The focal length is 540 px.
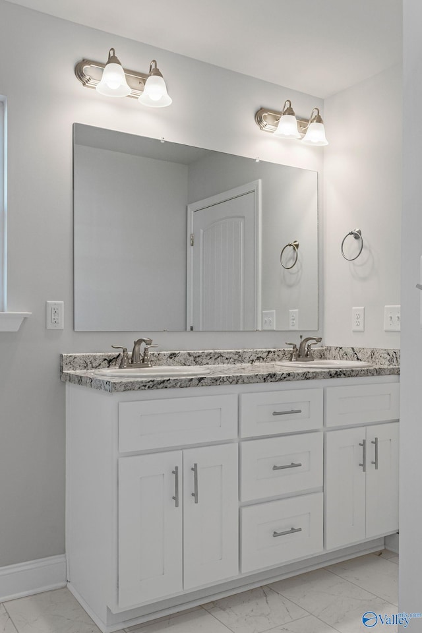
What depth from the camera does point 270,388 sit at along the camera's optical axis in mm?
2168

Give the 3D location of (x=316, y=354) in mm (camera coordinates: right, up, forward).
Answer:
(584, -210, 3018)

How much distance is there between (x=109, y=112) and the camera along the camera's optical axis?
2404mm

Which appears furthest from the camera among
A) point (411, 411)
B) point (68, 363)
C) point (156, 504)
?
point (68, 363)

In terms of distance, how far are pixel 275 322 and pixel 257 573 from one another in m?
1.23

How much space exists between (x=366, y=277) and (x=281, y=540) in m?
1.39

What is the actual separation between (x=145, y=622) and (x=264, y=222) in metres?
1.90

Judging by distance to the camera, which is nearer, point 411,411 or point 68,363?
point 411,411

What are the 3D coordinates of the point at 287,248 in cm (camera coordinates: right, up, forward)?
(41, 37, 295)

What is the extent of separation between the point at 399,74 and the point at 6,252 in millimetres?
2030

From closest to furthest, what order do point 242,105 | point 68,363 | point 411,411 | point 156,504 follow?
point 411,411
point 156,504
point 68,363
point 242,105

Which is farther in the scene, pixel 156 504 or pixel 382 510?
pixel 382 510

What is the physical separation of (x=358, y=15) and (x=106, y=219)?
137 cm

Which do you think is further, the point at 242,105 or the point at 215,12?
the point at 242,105

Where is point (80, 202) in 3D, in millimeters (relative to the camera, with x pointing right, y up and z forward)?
(-561, 490, 2330)

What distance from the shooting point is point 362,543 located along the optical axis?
2.53 m

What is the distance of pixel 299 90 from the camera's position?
2.98 m

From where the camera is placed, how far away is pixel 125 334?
243 cm

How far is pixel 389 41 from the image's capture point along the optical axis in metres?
2.49

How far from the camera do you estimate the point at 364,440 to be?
243 cm

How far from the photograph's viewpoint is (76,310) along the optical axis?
2.31 meters

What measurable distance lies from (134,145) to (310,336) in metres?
1.36

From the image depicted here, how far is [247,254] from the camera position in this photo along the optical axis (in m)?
2.78
